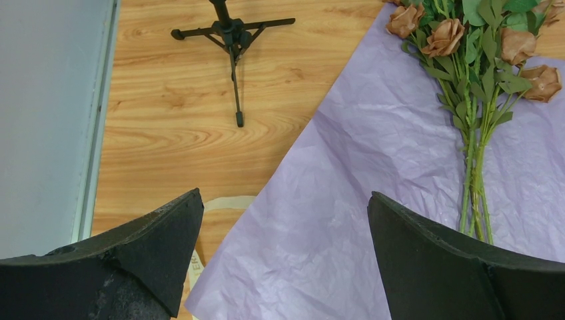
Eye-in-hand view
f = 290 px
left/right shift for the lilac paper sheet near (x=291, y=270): Right: 0.5 cm.
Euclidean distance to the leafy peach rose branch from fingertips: 35.9 cm.
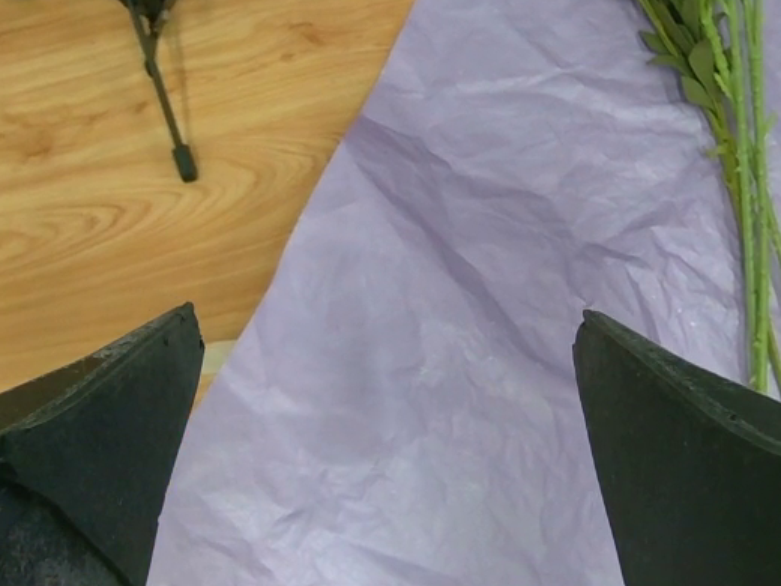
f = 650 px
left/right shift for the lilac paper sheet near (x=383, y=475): Left: 0.3 cm.
